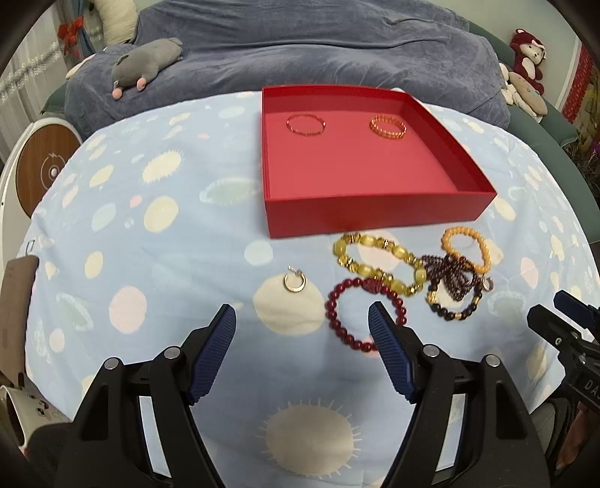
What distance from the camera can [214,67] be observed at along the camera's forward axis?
0.672 metres

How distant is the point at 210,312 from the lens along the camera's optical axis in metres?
0.166

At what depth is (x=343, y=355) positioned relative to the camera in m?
0.151

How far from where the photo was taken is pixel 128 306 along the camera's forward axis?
0.532 feet

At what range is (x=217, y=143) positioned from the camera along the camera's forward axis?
0.280 metres

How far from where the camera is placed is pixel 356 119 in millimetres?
318

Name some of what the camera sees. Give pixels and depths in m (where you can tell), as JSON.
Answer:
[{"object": "grey plush toy", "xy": [146, 62]}, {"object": "dark red bead bracelet", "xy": [333, 317]}, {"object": "dark blue throw", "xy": [338, 49], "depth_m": 0.767}, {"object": "gold chain bangle", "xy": [388, 127]}, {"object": "red tray", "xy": [375, 218], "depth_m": 0.191}, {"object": "orange bead bracelet", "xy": [463, 231]}]

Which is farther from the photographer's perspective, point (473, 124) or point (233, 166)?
point (473, 124)

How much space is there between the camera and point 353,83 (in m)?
0.697

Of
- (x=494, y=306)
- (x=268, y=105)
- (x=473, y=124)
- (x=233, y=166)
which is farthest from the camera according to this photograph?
(x=473, y=124)

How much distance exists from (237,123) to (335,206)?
23.9 cm

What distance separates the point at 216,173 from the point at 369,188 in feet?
0.568

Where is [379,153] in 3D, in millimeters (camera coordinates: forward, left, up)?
(273, -104, 118)

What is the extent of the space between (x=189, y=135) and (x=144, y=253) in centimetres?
20.4

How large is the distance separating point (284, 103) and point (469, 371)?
37.4cm

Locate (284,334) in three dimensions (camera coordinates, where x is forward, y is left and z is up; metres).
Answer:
(0.159, 0.011, -0.066)

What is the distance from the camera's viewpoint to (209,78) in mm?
658

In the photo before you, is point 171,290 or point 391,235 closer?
point 171,290
